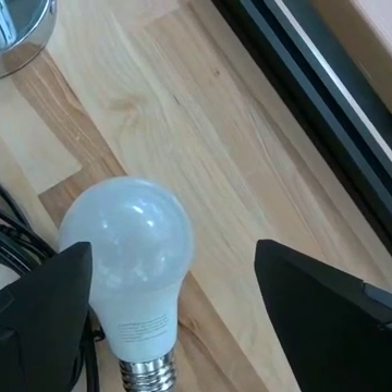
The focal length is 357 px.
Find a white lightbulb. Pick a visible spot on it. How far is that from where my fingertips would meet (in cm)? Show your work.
Where the fingertips would meet: pixel (183, 254), depth ~ 10.9 cm
White lightbulb: pixel (126, 259), depth ~ 13.5 cm
Ahead = object depth - fingertip depth = 13.5 - 10.9 = 2.6 cm
Right of the fingertips ~ -1.9 cm
Down from the fingertips ~ 0.7 cm
Straight-line distance = sqrt(ahead**2 + right**2 + down**2) = sqrt(2.6**2 + (-1.9)**2 + 0.7**2) = 3.3 cm
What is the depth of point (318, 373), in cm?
7.6
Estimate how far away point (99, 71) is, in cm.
19.9
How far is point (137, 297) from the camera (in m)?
0.136
